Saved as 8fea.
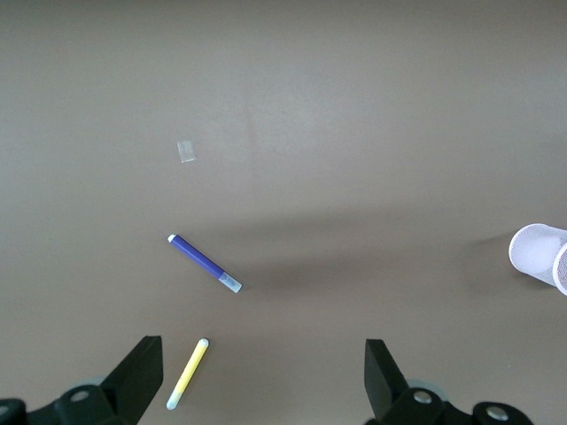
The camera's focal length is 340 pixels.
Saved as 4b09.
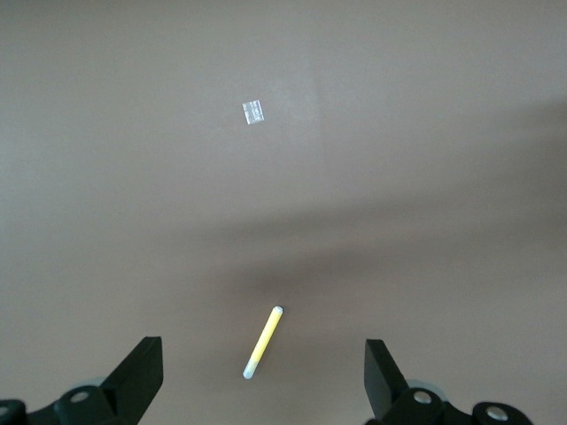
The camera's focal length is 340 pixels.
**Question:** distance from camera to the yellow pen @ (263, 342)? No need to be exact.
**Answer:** Roughly 54 cm from the viewpoint.

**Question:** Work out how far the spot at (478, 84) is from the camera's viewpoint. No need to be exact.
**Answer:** About 47 cm.

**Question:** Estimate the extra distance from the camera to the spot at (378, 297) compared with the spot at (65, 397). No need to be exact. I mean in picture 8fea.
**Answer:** 44 cm behind.

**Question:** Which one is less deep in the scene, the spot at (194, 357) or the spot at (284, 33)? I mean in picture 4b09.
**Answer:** The spot at (284, 33) is the nearer one.

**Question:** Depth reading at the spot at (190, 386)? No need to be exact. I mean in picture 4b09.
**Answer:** Close to 57 cm.

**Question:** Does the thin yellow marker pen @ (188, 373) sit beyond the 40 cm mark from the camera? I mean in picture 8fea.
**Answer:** yes

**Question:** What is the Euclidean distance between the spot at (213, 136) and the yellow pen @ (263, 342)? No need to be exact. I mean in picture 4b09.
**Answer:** I get 32 cm.

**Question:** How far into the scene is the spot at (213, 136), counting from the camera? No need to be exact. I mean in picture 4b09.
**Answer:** About 49 cm.

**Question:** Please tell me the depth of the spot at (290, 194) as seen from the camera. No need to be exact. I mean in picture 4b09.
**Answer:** The camera is 51 cm from the spot at (290, 194).

